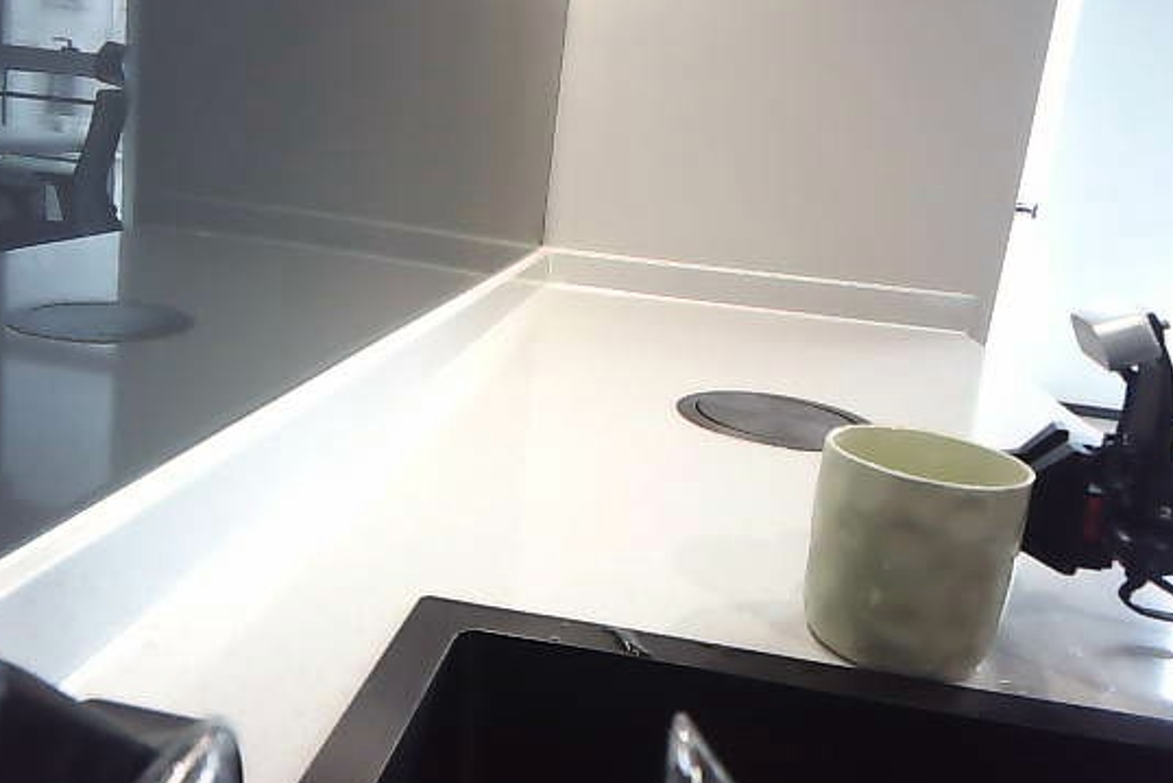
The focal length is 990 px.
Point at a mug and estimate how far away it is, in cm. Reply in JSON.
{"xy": [921, 511], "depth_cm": 41.9}
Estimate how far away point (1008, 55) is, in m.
1.242
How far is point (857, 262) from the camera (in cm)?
132.6
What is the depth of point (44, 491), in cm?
38.6
